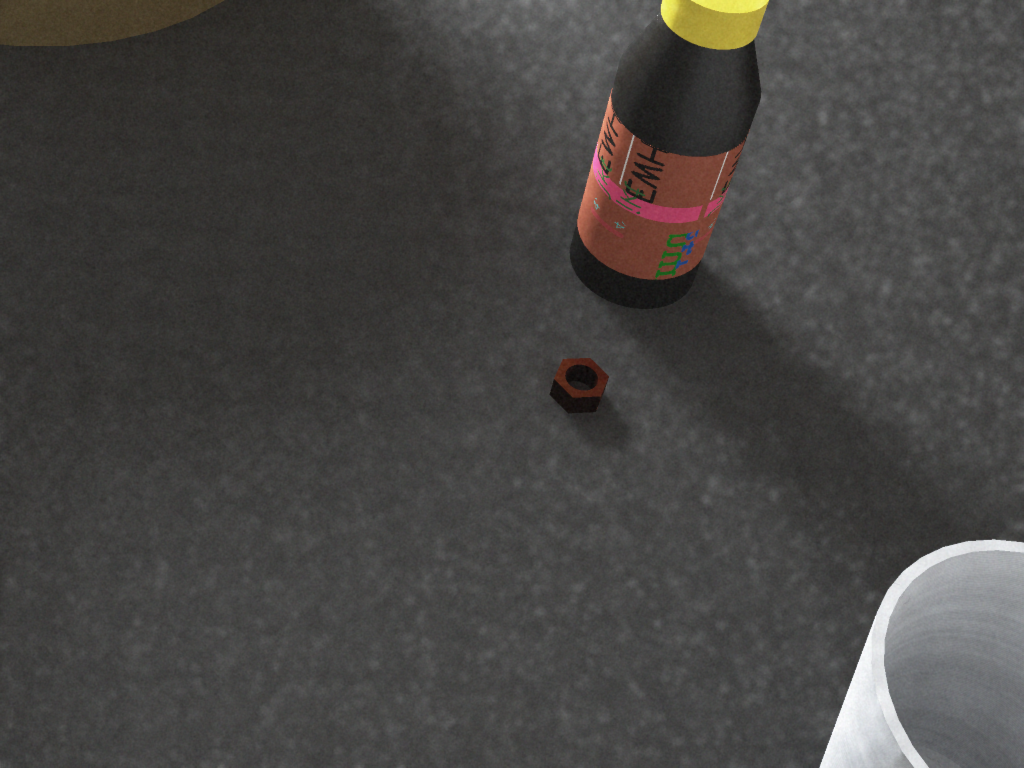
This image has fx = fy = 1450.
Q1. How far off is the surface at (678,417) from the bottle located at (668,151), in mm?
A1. 87

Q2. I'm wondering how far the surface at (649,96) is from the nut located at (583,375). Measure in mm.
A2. 93

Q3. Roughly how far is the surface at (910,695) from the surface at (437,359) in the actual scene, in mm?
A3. 180

